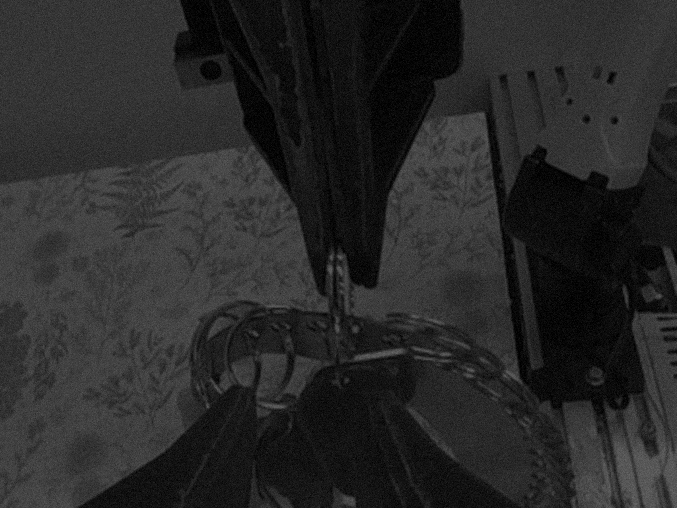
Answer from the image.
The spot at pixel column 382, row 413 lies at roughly 123 mm from the camera.
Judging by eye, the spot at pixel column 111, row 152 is 941 mm from the camera.
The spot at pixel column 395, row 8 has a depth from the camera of 187 mm.
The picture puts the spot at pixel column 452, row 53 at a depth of 203 mm.
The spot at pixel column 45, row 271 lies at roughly 797 mm from the camera.
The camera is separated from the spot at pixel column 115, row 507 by 83 mm.
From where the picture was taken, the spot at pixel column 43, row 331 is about 738 mm away.
